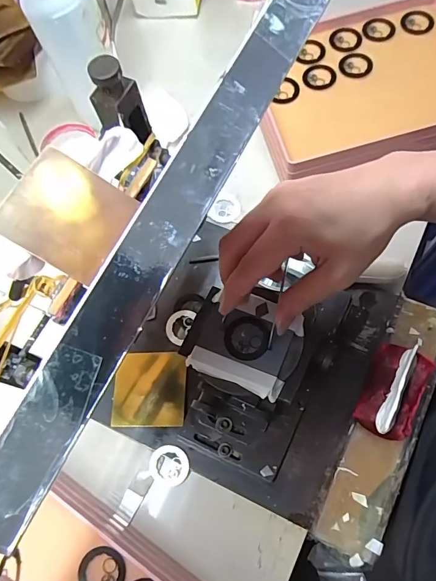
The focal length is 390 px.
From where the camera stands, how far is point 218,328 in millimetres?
320

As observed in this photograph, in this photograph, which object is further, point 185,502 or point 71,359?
point 185,502

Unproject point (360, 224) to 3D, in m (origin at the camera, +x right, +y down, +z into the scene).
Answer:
(0.094, -0.041, 0.256)

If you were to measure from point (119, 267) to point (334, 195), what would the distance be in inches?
7.25

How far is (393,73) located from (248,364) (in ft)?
1.26

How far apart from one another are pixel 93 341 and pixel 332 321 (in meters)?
0.32

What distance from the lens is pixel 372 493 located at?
31.4 centimetres

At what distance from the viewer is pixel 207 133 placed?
136 millimetres

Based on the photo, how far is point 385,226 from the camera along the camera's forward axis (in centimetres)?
25.9

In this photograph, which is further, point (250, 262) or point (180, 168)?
point (250, 262)

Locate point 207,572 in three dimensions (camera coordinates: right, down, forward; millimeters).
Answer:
(-10, 254, 313)

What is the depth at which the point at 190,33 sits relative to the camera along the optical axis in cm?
60.3

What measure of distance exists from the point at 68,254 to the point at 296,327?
0.585ft

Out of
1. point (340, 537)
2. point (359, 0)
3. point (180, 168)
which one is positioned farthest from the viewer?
point (359, 0)

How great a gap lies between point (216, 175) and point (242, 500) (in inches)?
12.01

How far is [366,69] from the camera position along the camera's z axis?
46.6 cm

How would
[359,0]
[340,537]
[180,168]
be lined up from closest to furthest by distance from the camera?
[180,168] → [340,537] → [359,0]

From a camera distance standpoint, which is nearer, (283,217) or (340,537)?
(283,217)

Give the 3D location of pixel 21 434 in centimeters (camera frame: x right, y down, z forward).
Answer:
(-5.1, 3.8, 10.0)

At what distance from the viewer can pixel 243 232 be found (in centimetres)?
28.0

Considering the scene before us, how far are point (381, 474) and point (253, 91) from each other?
12.79 inches

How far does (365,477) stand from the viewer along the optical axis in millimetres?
321

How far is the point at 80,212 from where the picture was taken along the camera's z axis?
0.897 ft
